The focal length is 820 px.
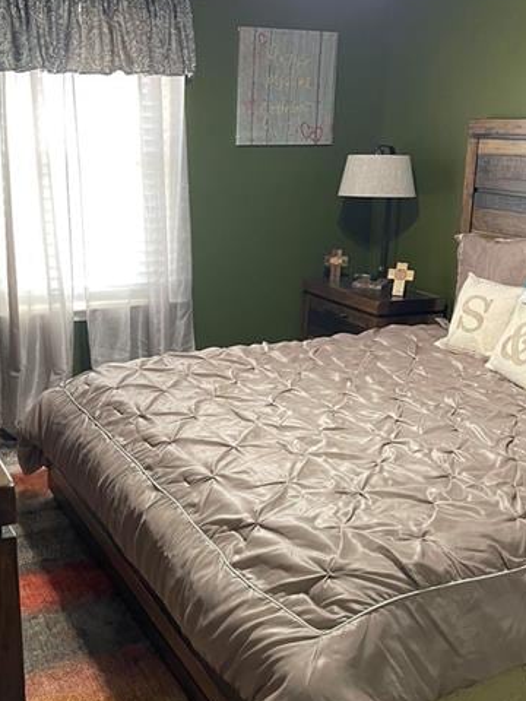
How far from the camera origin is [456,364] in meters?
3.41

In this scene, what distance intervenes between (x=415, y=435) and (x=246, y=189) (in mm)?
2292

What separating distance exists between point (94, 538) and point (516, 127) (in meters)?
2.66

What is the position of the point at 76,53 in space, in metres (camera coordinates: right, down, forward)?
(-0.88, -1.40, 3.82)

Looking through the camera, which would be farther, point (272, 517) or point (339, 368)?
point (339, 368)

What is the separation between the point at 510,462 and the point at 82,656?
1.40 m

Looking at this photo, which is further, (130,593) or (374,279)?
(374,279)

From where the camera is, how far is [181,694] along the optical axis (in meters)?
2.34

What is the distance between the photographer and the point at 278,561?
1.93m

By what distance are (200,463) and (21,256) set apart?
2.04 metres

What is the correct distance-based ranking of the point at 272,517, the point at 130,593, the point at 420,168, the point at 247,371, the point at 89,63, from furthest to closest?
the point at 420,168
the point at 89,63
the point at 247,371
the point at 130,593
the point at 272,517

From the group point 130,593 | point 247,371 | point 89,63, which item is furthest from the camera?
point 89,63

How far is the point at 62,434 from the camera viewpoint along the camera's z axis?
2907 mm

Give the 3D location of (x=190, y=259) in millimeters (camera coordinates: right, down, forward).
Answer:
(-392, -493, 4424)

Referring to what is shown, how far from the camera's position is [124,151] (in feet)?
13.5

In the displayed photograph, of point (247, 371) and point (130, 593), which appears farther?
point (247, 371)

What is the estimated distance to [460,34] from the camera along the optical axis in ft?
13.9

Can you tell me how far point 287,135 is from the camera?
15.0ft

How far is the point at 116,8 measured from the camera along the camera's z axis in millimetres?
3869

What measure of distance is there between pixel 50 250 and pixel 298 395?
5.53 feet

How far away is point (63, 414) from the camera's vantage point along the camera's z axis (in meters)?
2.96

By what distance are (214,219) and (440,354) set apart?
61.4 inches

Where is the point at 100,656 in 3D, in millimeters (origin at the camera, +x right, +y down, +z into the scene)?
(-492, 923, 2475)
